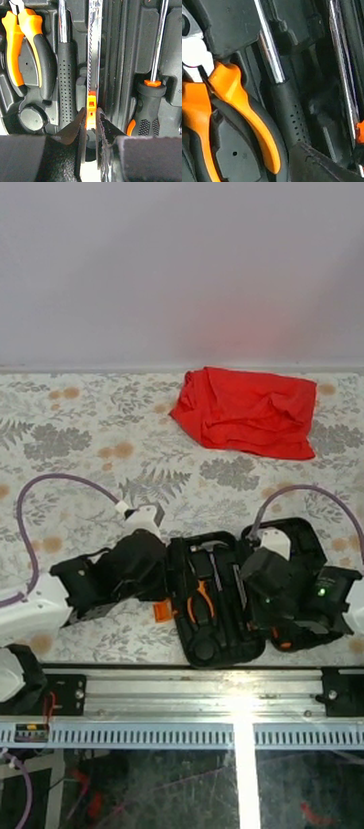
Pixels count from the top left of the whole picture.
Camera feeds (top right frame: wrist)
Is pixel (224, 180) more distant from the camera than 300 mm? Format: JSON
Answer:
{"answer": false}
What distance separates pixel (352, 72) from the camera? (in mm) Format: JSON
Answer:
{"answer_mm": 239}
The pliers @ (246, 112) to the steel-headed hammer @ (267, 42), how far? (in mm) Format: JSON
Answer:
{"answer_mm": 42}
